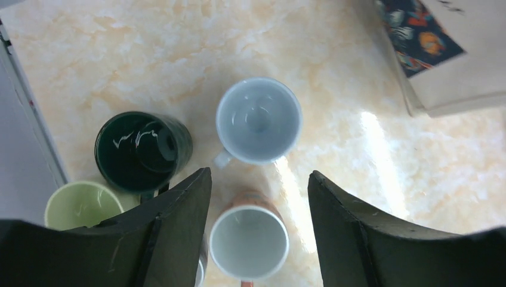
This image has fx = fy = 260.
If the robot picked up the dark green mug at (x=142, y=150), it would carry it to the salmon mug at (x=249, y=242) by moving it to the right in the frame.
To line the pale green mug at (x=80, y=206) up with the gripper, the robot's other arm would have to move it in this image to the right.
With respect to the pale green mug at (x=80, y=206), the pale blue mug at (x=258, y=119) is positioned to the right in the frame.
In image terms, the vertical direction the salmon mug at (x=249, y=242) must move to reach the pale blue mug at (x=258, y=119) is up.
the on-screen vertical direction for getting the pale green mug at (x=80, y=206) to the dark green mug at (x=142, y=150) is up
